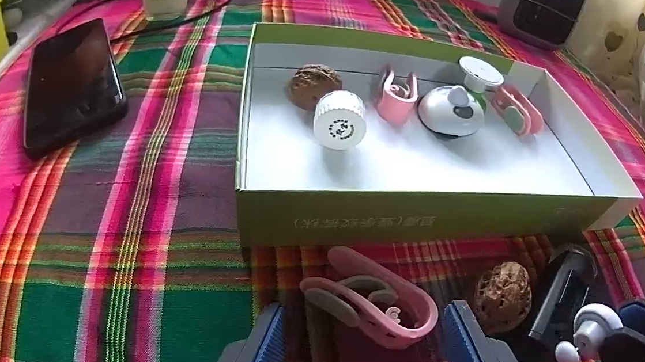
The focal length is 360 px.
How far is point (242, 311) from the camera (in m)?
0.126
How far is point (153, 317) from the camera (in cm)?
11.5
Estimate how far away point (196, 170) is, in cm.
15.9
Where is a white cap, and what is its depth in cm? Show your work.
Location: (340, 119)
Edges: (339, 89), (339, 151)
Apparent span = 151 - 89 = 62 px
Physical span: about 3.2 cm
Distance = focal length * physical span / apparent span = 360 * 3.2 / 62 = 18.6 cm
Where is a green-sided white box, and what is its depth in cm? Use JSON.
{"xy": [423, 222], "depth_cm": 14.8}
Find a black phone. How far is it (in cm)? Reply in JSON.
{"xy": [72, 87], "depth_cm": 16.3}
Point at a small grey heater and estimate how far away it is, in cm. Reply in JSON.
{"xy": [542, 0], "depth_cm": 36.2}
